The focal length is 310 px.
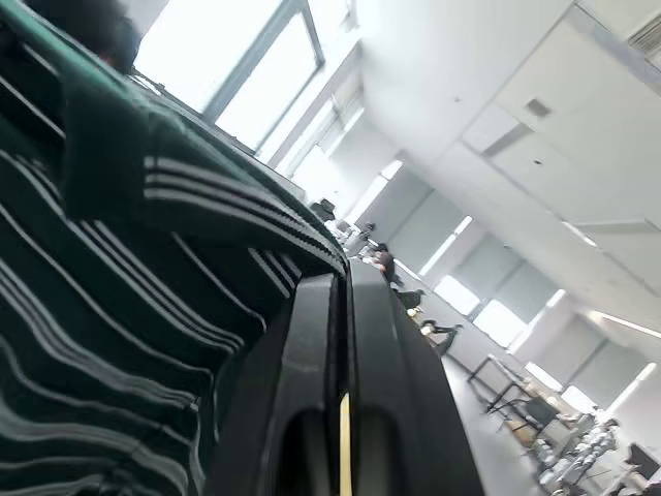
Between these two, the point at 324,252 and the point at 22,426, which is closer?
the point at 324,252

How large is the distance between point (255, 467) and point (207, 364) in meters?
0.080

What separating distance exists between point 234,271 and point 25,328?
0.324 feet

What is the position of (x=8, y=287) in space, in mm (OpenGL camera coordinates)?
(-128, -11, -121)

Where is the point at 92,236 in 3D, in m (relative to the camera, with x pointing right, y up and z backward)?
(-0.086, 0.008, -0.111)

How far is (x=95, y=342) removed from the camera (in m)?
0.126

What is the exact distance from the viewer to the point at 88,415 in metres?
0.138

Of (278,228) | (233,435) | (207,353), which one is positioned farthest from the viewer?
(207,353)

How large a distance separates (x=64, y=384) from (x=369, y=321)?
0.143m

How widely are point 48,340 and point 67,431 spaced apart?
0.155 ft

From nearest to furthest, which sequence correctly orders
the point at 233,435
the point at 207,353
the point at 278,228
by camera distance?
the point at 233,435 → the point at 278,228 → the point at 207,353

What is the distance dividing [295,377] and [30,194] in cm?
12.7

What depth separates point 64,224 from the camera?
113 millimetres

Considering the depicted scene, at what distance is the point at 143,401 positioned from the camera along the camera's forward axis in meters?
0.133

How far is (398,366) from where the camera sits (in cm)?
6.0

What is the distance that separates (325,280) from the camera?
0.268 feet

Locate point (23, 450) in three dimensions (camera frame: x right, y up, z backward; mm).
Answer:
(-141, -86, -138)

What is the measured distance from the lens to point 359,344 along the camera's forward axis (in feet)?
0.207

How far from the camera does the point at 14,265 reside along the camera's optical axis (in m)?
0.120

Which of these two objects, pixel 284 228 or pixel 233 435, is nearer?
pixel 233 435

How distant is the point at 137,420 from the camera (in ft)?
0.453

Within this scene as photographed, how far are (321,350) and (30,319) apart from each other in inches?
5.21

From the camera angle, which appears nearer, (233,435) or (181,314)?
(233,435)
